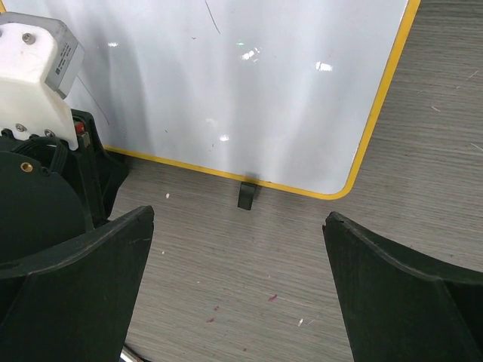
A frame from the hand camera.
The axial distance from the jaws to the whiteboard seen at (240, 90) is 4.4 inches.
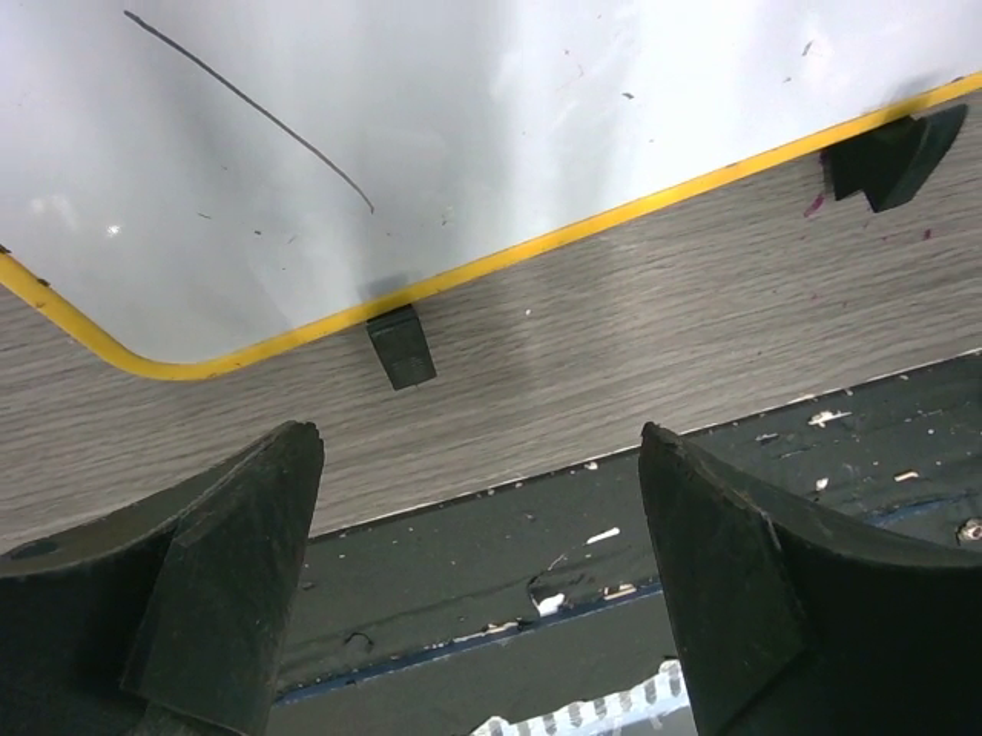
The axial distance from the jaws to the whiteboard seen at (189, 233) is 0.8 inches.
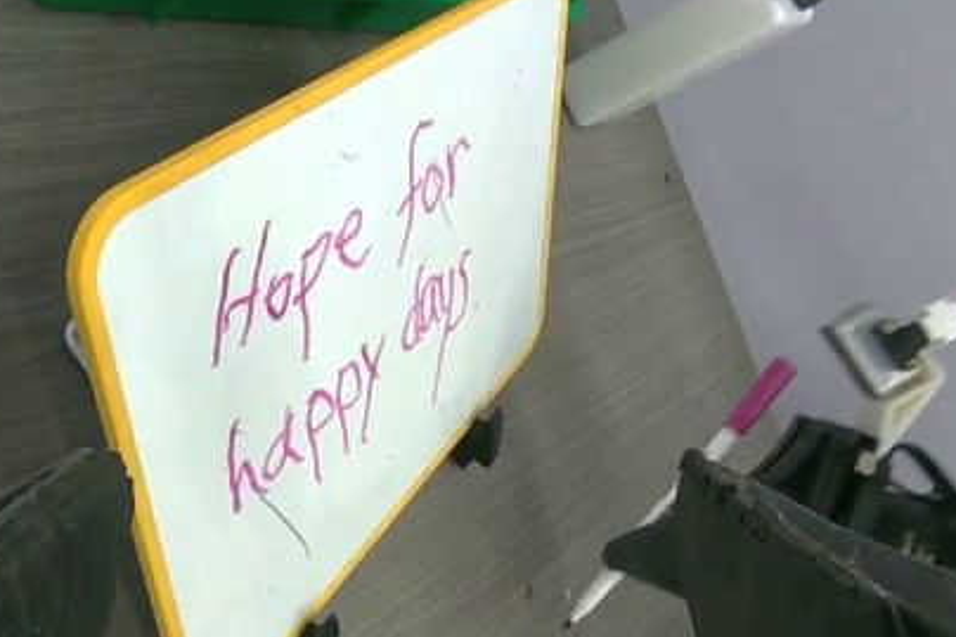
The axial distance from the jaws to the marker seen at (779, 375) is 7.8 inches.
